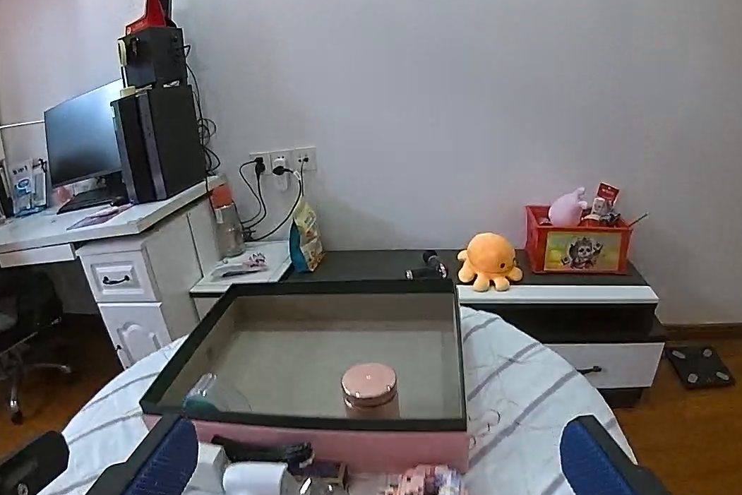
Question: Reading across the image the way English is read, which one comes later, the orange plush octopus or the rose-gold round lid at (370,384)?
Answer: the orange plush octopus

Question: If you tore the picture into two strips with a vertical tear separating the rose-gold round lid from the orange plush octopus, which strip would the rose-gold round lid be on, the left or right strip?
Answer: left

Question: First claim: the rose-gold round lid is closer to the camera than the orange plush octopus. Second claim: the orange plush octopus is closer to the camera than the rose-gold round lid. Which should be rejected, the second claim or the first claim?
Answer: the second claim

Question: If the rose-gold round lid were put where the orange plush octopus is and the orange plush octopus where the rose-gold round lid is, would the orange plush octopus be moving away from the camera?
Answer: no

